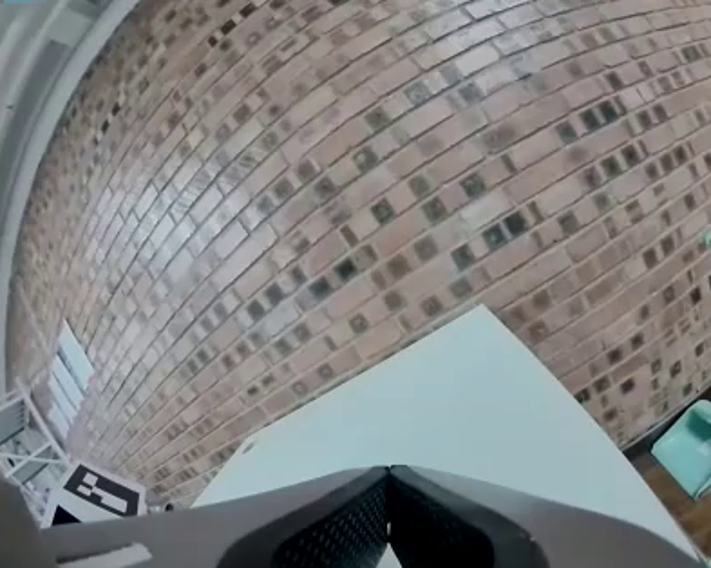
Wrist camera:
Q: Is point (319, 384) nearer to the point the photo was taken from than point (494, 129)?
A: no
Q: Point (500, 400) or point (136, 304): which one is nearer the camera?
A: point (500, 400)
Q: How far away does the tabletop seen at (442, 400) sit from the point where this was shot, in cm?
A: 31.7
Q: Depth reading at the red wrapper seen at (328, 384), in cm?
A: can't see any red wrapper
